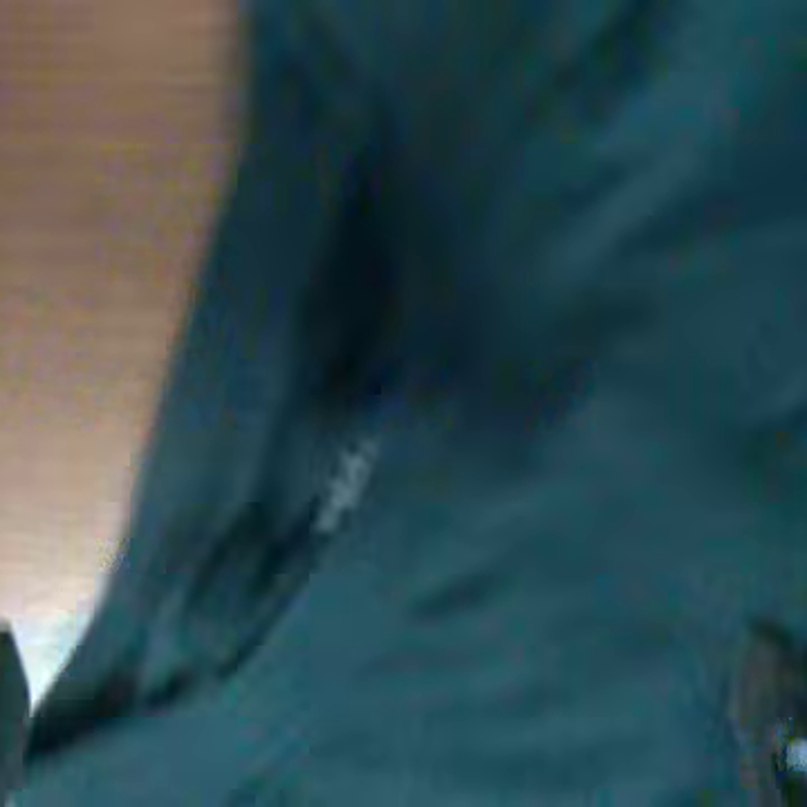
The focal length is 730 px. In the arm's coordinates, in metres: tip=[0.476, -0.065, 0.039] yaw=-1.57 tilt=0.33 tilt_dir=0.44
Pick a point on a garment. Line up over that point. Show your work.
Garment: pixel (568, 189)
Going straight down, the gripper lands at: (413, 542)
Error right in the picture ~ 0.026 m
Error up in the picture ~ 0.066 m
Picture right, in the arm's axes = (cos(yaw), sin(yaw)) = (cos(-1.57), sin(-1.57)) = (0.001, -1.000)
Picture up, in the arm's axes = (-sin(yaw), cos(yaw)) = (1.000, 0.001)
Move = error right * picture right + error up * picture up = 0.026 * (0.001, -1.000) + 0.066 * (1.000, 0.001) = (0.066, -0.026) m
Goal = tip + move = (0.476, -0.065) + (0.066, -0.026) = (0.542, -0.091) m
Length of the move = sqrt(0.066**2 + (-0.026)**2) = 0.071 m
Lined up before moving (within 0.02 m)? 0.071 >= 0.02, so no
